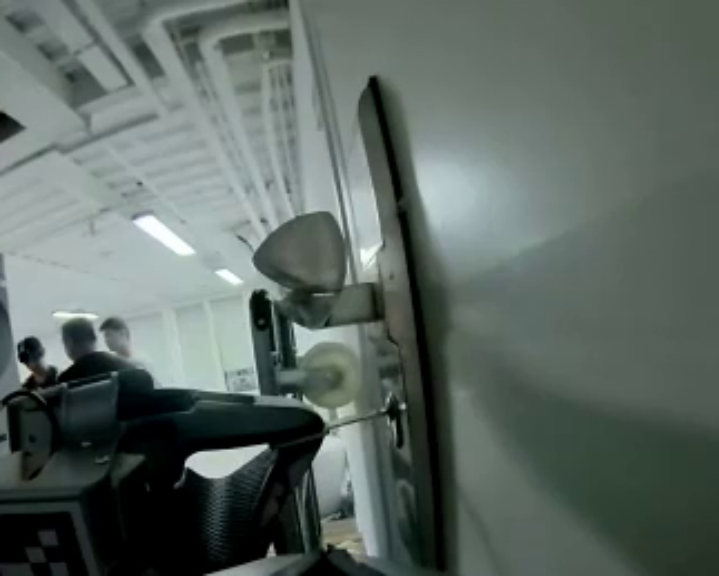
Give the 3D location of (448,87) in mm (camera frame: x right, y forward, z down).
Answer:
(32, 119, -73)

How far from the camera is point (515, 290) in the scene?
99 mm

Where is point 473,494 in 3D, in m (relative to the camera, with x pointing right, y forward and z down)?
(0.054, 0.128, 0.090)

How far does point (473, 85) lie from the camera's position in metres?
0.104

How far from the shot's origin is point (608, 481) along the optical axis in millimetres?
59

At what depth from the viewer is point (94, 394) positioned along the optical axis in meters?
0.131

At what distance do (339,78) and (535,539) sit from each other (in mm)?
343

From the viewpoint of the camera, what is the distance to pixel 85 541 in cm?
7.0

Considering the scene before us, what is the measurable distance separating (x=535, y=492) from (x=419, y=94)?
15.8cm

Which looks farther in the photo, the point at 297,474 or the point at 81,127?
the point at 81,127

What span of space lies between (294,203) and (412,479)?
121.07 inches

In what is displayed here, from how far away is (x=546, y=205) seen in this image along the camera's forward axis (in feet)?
0.268

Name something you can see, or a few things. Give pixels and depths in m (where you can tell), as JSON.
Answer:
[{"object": "thin key", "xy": [352, 414]}, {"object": "plate", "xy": [388, 325], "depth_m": 0.185}]

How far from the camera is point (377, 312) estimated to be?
0.666ft

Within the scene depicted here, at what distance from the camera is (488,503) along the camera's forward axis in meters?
0.114

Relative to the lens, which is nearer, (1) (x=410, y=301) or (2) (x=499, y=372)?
(2) (x=499, y=372)

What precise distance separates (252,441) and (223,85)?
1734mm

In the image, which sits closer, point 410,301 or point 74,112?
point 410,301
